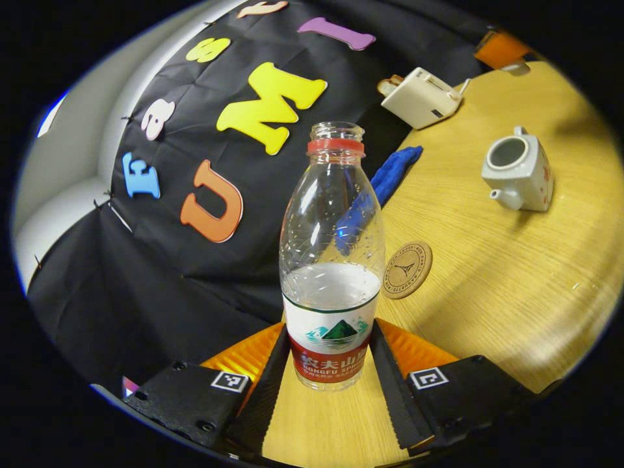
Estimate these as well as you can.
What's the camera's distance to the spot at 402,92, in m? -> It's about 0.323 meters away.
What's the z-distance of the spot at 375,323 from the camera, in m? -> Roughly 0.126 meters from the viewpoint.
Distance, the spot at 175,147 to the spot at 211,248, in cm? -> Around 45.1 centimeters.
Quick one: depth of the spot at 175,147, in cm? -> 57.8 centimeters, roughly.
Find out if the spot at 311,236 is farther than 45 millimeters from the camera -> Yes
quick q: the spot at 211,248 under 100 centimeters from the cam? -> Yes
